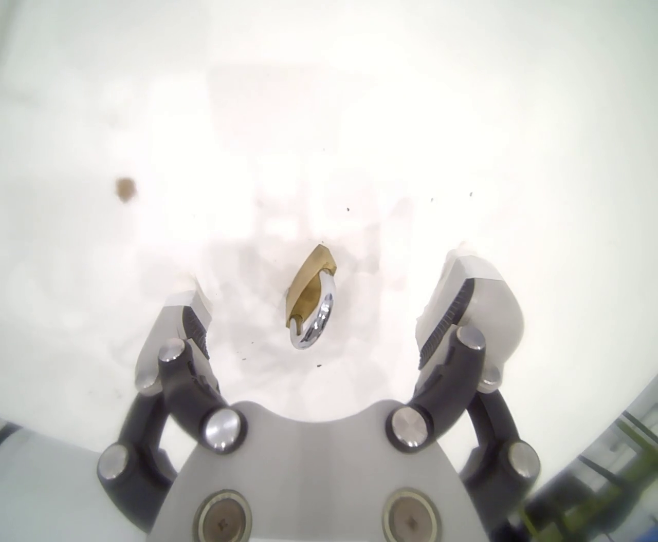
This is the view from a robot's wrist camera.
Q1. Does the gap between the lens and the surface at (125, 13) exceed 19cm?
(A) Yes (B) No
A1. B

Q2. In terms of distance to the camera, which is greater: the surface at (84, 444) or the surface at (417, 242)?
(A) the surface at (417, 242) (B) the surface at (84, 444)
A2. B

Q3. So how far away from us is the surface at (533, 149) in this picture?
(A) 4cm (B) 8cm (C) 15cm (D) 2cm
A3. C

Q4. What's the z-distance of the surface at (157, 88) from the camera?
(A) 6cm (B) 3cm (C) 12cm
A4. C

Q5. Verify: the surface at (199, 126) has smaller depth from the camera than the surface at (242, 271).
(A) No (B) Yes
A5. B

